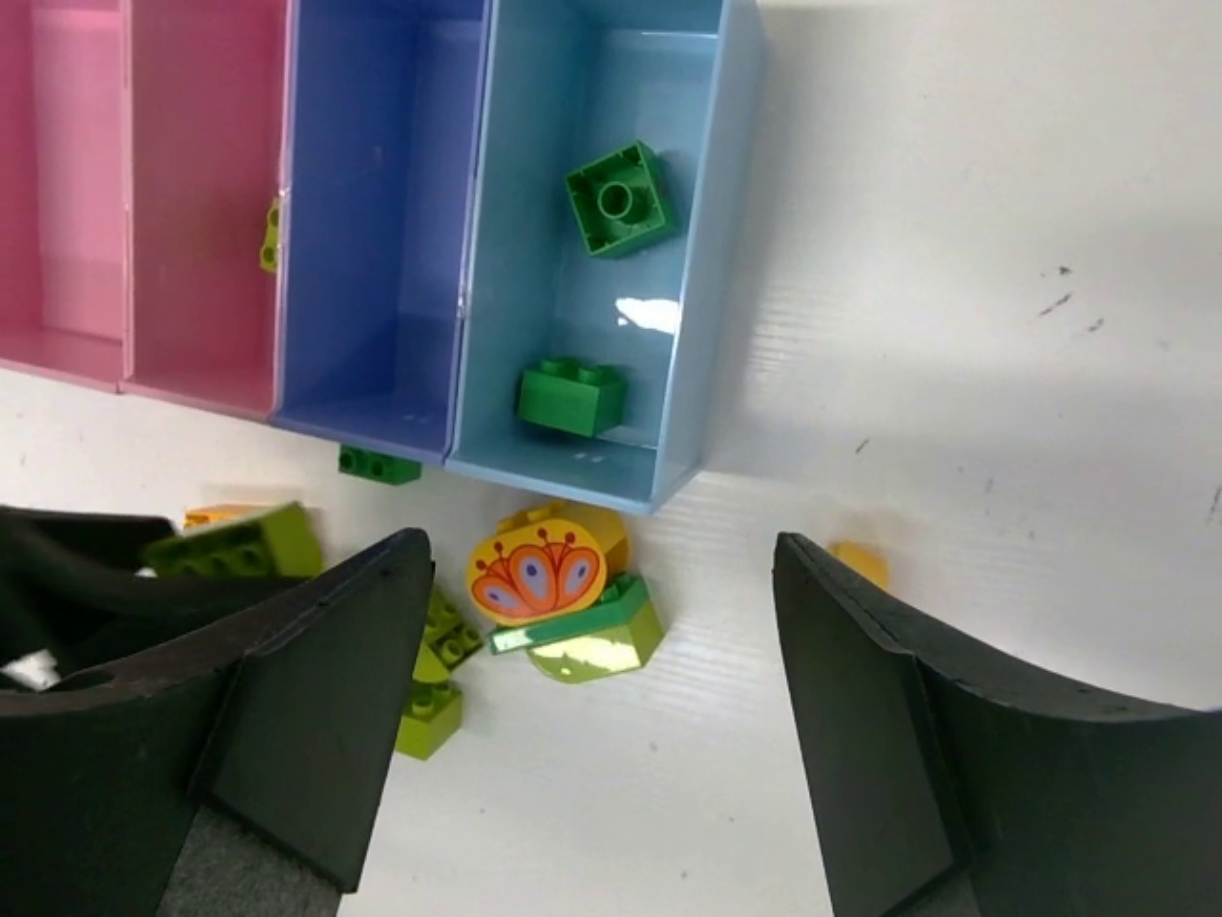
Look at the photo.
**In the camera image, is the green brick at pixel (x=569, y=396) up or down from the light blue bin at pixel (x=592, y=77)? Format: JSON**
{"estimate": "down"}

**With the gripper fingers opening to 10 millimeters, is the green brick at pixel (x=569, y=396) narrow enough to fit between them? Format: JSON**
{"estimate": false}

